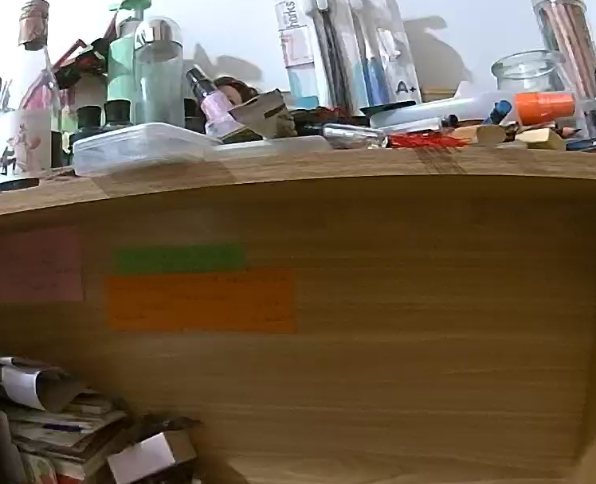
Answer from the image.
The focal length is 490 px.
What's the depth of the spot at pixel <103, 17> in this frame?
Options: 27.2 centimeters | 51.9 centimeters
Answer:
51.9 centimeters
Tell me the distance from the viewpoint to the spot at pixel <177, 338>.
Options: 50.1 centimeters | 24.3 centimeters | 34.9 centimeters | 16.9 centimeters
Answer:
50.1 centimeters
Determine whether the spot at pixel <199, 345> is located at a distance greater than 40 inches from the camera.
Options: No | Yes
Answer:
No
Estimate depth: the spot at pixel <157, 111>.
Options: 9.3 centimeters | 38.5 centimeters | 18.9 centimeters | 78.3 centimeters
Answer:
38.5 centimeters
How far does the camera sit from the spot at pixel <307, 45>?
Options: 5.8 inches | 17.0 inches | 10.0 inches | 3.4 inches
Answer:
17.0 inches
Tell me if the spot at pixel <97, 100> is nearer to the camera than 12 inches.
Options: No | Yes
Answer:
No
